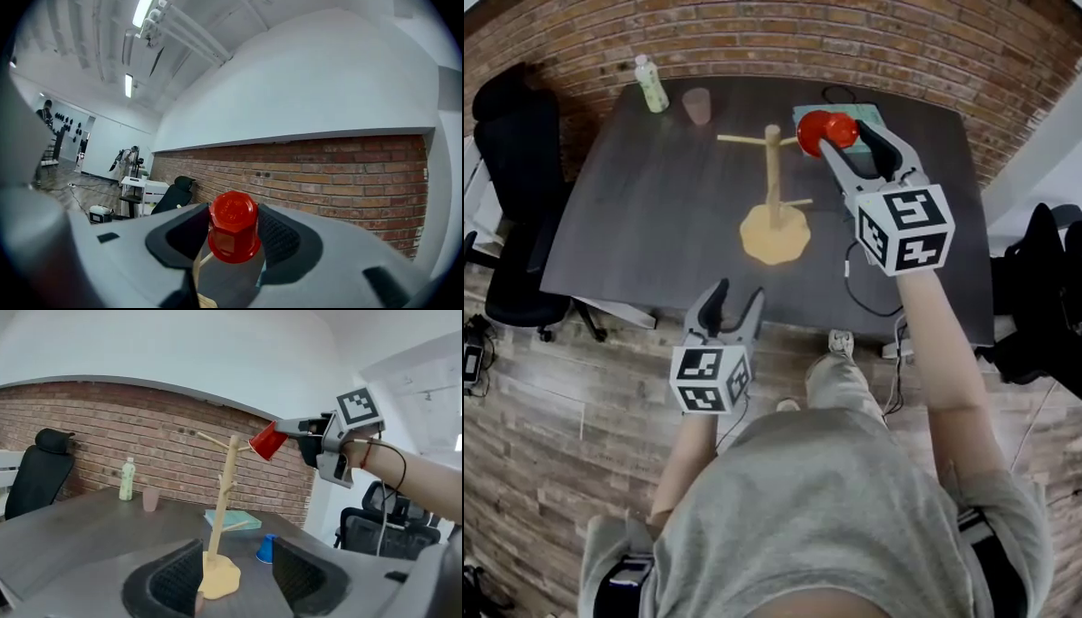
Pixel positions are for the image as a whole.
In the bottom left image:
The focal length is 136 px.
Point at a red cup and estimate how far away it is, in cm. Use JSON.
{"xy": [266, 439], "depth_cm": 27.3}
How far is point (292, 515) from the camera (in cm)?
107.2
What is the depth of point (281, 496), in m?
1.03
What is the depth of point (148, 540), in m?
0.35
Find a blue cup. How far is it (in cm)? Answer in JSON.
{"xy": [266, 548], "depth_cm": 39.5}
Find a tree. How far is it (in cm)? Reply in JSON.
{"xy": [221, 510], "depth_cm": 28.9}
